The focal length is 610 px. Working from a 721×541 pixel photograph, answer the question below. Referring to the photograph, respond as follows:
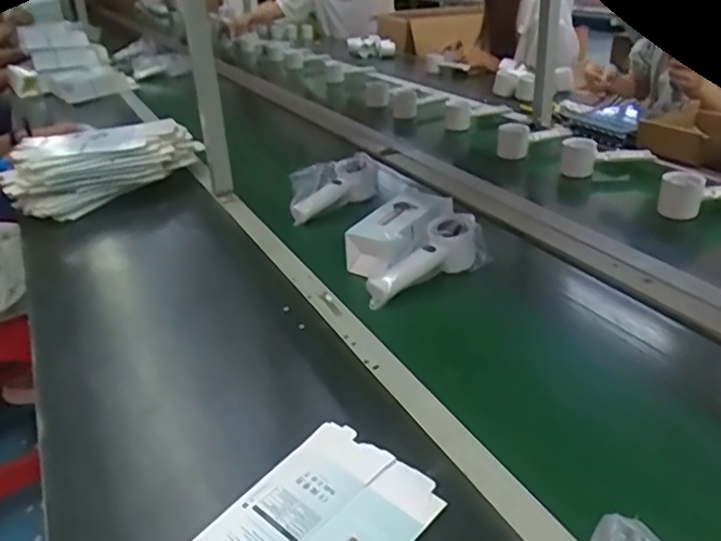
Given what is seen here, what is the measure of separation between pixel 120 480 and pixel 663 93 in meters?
1.405

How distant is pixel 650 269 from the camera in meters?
0.734

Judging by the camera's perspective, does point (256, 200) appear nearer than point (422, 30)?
Yes

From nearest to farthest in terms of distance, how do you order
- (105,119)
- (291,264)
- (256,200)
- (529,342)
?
(529,342)
(291,264)
(256,200)
(105,119)

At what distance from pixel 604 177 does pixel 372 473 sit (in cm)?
83.5

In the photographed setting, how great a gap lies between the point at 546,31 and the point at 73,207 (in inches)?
35.73

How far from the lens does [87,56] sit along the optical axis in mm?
1630

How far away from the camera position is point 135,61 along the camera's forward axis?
1873 mm

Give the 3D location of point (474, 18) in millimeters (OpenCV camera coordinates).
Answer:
(359, -790, 1929)

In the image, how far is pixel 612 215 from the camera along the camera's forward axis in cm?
161.7

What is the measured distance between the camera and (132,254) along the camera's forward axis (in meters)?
0.842

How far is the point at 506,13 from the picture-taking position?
1.686 meters

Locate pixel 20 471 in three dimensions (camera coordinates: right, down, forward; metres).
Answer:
(-0.693, 0.409, 1.250)

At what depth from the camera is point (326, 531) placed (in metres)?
0.443

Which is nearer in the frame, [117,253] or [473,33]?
[117,253]

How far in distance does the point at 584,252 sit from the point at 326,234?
341 millimetres

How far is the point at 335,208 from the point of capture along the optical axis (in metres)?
0.938

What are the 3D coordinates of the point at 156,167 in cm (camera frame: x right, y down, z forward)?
(-33.7, -17.1, 101.4)

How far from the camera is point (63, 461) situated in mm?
546

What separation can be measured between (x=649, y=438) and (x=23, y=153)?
3.225 feet

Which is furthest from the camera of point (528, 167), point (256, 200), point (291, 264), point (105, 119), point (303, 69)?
point (303, 69)

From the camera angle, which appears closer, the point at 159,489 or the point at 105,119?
the point at 159,489

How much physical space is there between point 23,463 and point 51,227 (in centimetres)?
57.9
